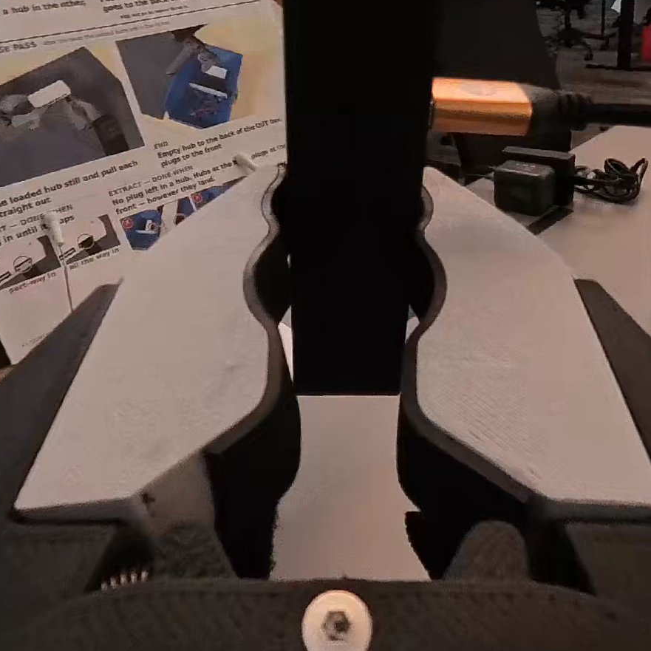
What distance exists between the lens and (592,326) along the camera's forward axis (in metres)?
0.085

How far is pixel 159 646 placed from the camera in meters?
0.056

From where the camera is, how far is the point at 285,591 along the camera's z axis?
2.29 inches

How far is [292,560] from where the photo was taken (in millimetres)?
430

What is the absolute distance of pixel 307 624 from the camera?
57 mm

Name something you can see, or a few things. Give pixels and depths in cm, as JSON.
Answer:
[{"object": "black USB hub", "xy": [363, 58], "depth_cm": 8.6}, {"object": "orange-gold plug", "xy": [479, 106], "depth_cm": 9.8}]

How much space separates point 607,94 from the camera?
3.543 meters

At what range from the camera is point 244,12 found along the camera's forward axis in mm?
460
